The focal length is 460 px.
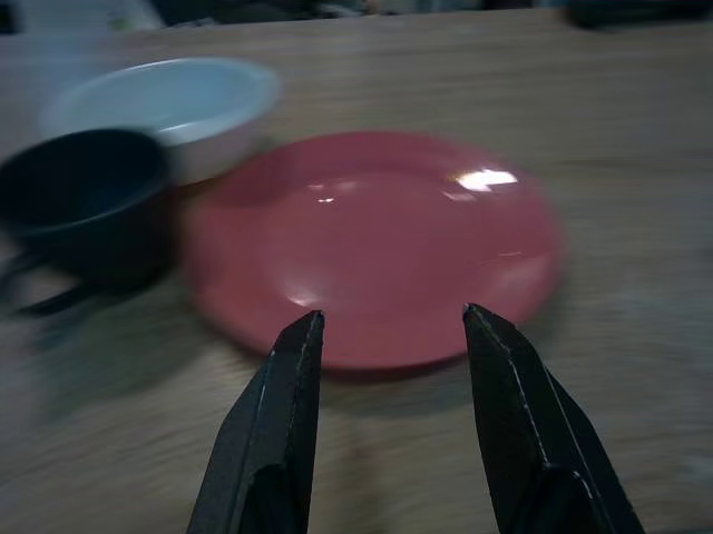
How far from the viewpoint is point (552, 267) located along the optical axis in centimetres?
23.8

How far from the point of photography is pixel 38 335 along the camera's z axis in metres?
0.22

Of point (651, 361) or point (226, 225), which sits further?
point (226, 225)

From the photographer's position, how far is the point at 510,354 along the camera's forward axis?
8.4cm

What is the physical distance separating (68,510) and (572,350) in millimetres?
212

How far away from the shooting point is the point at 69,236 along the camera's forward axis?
19.2cm

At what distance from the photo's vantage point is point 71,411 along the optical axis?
7.51 inches

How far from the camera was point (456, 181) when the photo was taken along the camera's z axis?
30.8cm

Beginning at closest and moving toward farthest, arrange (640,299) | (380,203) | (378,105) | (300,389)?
(300,389), (640,299), (380,203), (378,105)

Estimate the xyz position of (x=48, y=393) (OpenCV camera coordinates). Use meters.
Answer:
(-0.133, 0.053, 0.197)

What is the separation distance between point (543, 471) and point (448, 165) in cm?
27.4

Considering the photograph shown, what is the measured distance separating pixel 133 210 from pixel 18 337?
8.8cm

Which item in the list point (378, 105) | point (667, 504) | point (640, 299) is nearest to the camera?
point (667, 504)

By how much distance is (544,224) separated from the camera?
26.4 centimetres

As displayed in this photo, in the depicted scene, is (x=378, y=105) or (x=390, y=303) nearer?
(x=390, y=303)

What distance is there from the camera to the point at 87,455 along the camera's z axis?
17.7 centimetres

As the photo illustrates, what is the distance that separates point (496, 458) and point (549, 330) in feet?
0.51

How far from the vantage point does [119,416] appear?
189mm

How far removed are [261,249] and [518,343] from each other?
193 mm

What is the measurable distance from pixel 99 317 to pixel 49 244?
0.05 meters

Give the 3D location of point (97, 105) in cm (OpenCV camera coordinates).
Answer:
(-20.0, -12.7, 34.9)

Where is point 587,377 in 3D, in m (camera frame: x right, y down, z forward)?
(0.100, 0.047, 0.201)

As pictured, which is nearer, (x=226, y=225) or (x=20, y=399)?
(x=20, y=399)
